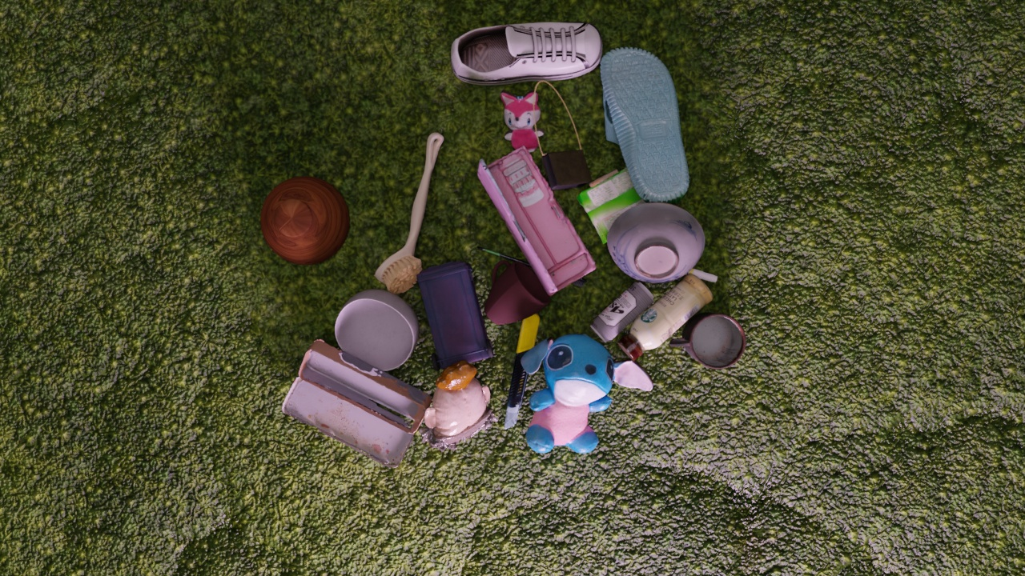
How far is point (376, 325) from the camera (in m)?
1.149
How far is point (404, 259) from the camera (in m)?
1.159
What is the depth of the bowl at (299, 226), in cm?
119.0
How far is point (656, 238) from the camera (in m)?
1.102
